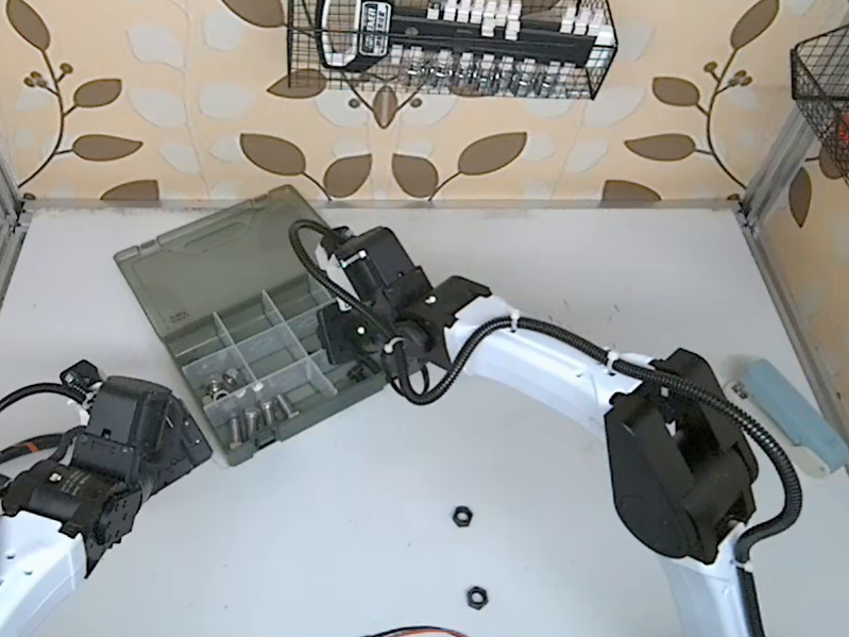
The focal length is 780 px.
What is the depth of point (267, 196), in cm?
123.0
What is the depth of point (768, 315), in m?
1.099
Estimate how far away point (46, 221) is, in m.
1.226
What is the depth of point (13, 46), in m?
1.048
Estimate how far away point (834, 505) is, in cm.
91.6
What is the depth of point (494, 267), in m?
1.187
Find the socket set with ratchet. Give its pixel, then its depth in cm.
(441, 44), 86.1 cm
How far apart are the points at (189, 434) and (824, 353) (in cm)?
89.6
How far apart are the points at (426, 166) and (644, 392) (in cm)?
69.7
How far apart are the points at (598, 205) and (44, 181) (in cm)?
88.5
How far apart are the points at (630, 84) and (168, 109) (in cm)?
64.8
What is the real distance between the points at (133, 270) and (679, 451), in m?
0.801
